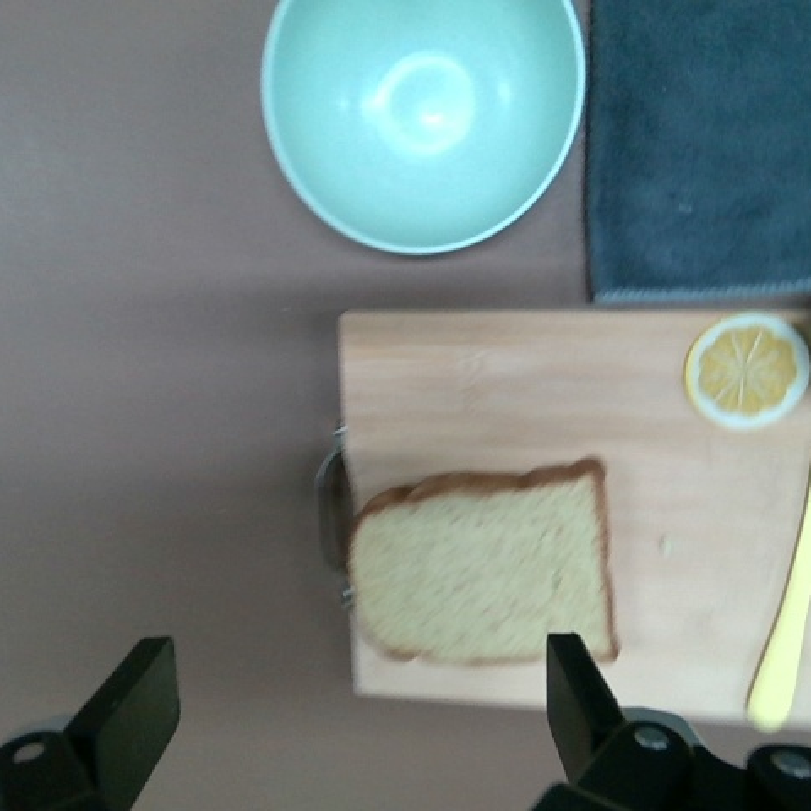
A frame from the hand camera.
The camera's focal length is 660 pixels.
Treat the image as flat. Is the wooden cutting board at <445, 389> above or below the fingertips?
above
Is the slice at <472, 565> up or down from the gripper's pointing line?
down
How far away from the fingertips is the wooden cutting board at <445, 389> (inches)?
7.8 in
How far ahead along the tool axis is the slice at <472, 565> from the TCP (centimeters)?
18.6 cm
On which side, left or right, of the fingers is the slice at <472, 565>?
right
